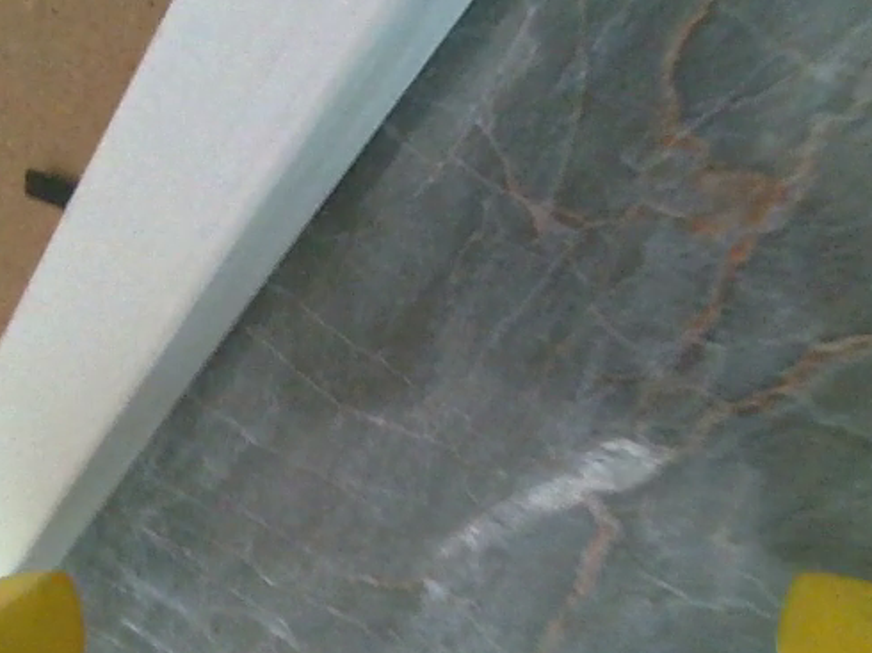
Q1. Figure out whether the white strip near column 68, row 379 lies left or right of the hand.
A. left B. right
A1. A. left

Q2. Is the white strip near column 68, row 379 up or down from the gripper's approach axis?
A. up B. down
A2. A. up

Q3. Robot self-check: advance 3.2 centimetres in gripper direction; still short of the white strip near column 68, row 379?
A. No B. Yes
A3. A. No

